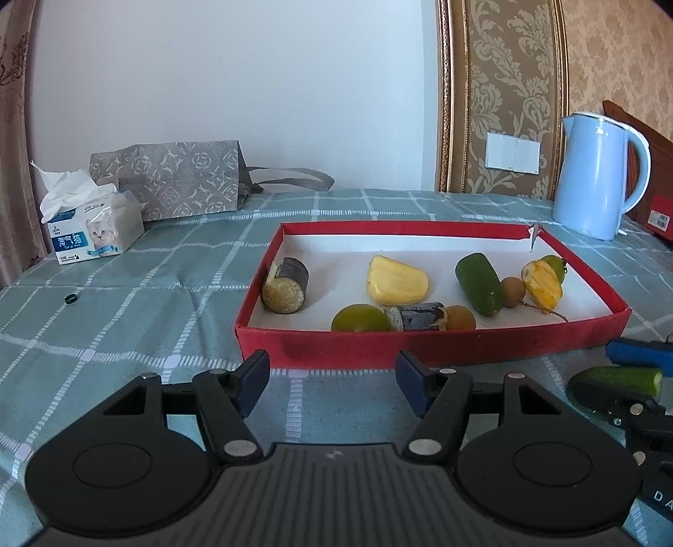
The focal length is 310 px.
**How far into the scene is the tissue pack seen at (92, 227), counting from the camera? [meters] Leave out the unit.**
0.330

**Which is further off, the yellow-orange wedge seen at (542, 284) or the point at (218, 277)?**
point at (218, 277)

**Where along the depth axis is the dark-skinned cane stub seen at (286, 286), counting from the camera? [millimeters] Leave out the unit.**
234

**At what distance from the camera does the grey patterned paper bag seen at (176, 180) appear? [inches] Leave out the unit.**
17.8

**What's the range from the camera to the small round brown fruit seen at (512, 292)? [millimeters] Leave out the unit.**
238

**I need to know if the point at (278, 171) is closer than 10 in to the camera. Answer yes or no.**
no

